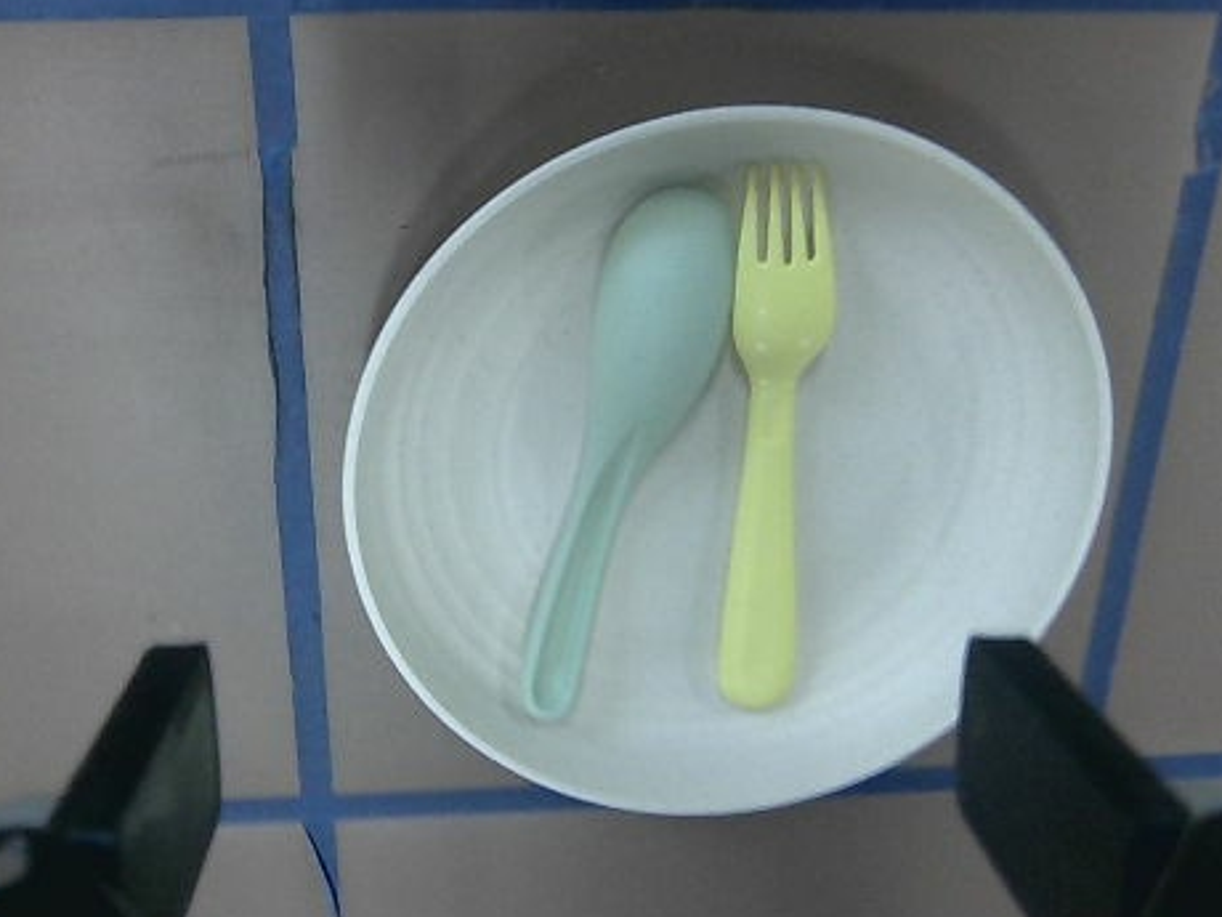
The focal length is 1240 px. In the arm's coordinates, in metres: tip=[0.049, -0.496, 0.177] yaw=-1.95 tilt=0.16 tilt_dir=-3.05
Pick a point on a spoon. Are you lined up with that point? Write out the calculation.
Spoon: at (668, 272)
Going straight down, the gripper lands at: (505, 295)
Error right in the image ~ 0.038 m
Error up in the image ~ 0.009 m
Image right, in the arm's axes = (cos(yaw), sin(yaw)) = (cos(-1.95), sin(-1.95)) = (-0.370, -0.929)
Image up, in the arm's axes = (-sin(yaw), cos(yaw)) = (0.929, -0.370)
Move = error right * image right + error up * image up = 0.038 * (-0.370, -0.929) + 0.009 * (0.929, -0.370) = (-0.006, -0.039) m
New position = tip + move = (0.049, -0.496) + (-0.006, -0.039) = (0.043, -0.535) m
Distance to move = sqrt((-0.006)**2 + (-0.039)**2) = 0.039 m
Lined up (within 0.02 m)? 0.039 >= 0.02, so no
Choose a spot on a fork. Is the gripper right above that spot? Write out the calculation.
Fork: at (785, 264)
Going straight down, the gripper lands at: (505, 295)
Error right in the image ~ 0.067 m
Error up in the image ~ 0.010 m
Image right, in the arm's axes = (cos(yaw), sin(yaw)) = (cos(-1.95), sin(-1.95)) = (-0.370, -0.929)
Image up, in the arm's axes = (-sin(yaw), cos(yaw)) = (0.929, -0.370)
Move = error right * image right + error up * image up = 0.067 * (-0.370, -0.929) + 0.010 * (0.929, -0.370) = (-0.015, -0.066) m
New position = tip + move = (0.049, -0.496) + (-0.015, -0.066) = (0.034, -0.562) m
Distance to move = sqrt((-0.015)**2 + (-0.066)**2) = 0.068 m
Lined up (within 0.02 m)? 0.068 >= 0.02, so no
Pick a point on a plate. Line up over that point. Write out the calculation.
Plate: at (957, 405)
Going straight down, the gripper lands at: (505, 295)
Error right in the image ~ 0.124 m
Error up in the image ~ -0.038 m
Image right, in the arm's axes = (cos(yaw), sin(yaw)) = (cos(-1.95), sin(-1.95)) = (-0.370, -0.929)
Image up, in the arm's axes = (-sin(yaw), cos(yaw)) = (0.929, -0.370)
Move = error right * image right + error up * image up = 0.124 * (-0.370, -0.929) + (-0.038) * (0.929, -0.370) = (-0.081, -0.101) m
New position = tip + move = (0.049, -0.496) + (-0.081, -0.101) = (-0.032, -0.597) m
Distance to move = sqrt((-0.081)**2 + (-0.101)**2) = 0.129 m
Lined up before the move (within 0.02 m)? 0.129 >= 0.02, so no
